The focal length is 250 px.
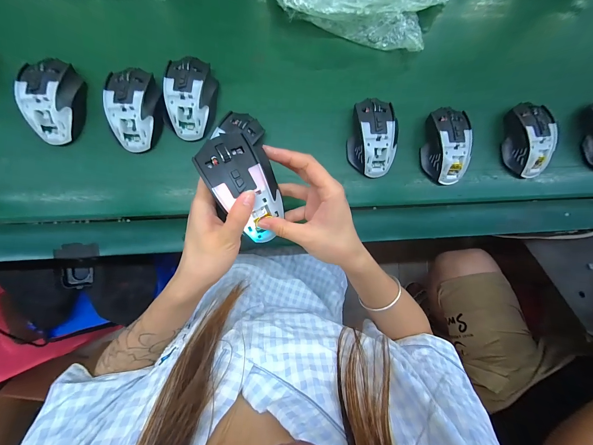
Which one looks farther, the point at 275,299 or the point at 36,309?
the point at 36,309

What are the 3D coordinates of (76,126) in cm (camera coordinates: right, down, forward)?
(-32.0, -14.0, 37.0)

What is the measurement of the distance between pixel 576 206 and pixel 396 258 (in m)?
0.803

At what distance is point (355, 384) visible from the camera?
0.225 meters

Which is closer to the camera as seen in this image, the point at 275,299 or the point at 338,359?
the point at 338,359

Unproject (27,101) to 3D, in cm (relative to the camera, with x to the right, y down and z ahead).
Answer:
(-36.4, -16.4, 34.3)

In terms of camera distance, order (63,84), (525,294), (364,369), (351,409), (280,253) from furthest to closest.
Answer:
(525,294) > (280,253) > (63,84) > (364,369) > (351,409)

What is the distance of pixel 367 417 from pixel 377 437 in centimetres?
1.3

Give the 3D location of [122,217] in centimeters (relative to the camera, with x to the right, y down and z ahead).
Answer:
(-27.4, -0.8, 40.0)

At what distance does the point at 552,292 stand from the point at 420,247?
2.051 ft

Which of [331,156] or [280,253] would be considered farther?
[280,253]

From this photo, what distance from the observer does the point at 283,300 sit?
16.25 inches

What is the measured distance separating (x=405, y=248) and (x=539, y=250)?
625 mm

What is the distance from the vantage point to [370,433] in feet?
0.627

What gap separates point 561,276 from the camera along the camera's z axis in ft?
1.700

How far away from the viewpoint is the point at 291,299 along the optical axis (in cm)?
41.8

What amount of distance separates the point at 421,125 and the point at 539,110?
0.604 ft

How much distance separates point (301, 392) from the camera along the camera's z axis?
225mm

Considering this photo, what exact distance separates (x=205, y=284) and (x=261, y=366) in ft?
0.313

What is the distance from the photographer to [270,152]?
0.792ft

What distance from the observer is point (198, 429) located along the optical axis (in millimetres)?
197

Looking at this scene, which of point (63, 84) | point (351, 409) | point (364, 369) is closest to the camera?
point (351, 409)

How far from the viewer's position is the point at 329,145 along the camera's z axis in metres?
0.405
